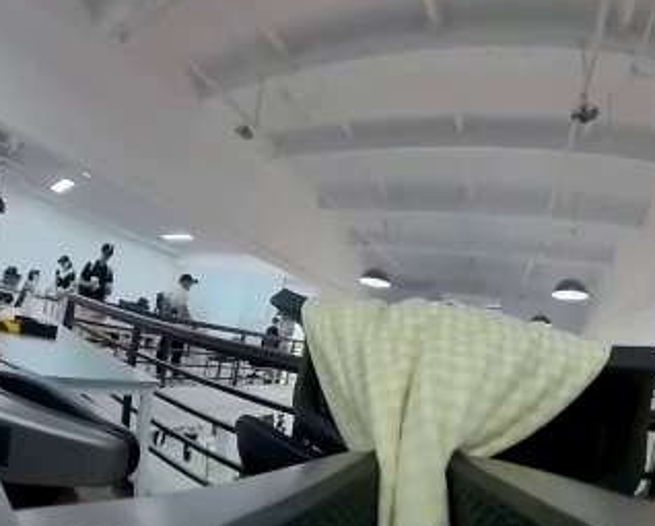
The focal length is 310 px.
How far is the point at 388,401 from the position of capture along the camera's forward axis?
0.104 meters

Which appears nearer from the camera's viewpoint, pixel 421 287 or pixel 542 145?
pixel 542 145

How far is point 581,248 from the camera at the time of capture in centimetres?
402.8

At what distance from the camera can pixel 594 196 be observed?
3.124 m

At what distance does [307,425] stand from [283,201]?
17.336ft

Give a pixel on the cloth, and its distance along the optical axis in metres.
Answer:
(425, 378), 0.101 metres

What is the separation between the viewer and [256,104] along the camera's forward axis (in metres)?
3.787

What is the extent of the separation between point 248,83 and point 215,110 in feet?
2.730

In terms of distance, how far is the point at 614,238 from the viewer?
3.447 metres

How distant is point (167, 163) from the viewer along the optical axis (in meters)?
4.070

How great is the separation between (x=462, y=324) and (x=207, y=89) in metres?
4.487

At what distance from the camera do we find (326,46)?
279.3cm

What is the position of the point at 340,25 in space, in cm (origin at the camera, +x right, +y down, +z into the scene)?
(0.3, -211.4, 252.6)

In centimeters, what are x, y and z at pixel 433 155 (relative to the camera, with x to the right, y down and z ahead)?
(129.4, -140.7, 376.4)

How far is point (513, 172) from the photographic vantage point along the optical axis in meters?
3.443

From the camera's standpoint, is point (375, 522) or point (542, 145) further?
point (542, 145)

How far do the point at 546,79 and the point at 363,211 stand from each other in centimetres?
359.8

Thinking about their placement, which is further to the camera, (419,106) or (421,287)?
(421,287)
